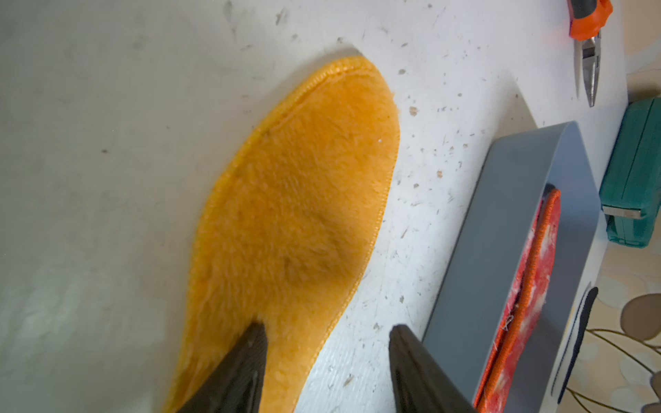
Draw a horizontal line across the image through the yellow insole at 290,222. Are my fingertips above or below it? In the image, the fingertips are below the yellow insole at 290,222.
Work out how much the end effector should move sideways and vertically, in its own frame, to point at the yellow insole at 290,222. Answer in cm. Shift 1.6 cm left and 3.9 cm up.
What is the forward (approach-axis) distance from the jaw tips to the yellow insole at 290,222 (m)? Around 0.019 m to go.
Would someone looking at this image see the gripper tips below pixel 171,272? Yes.
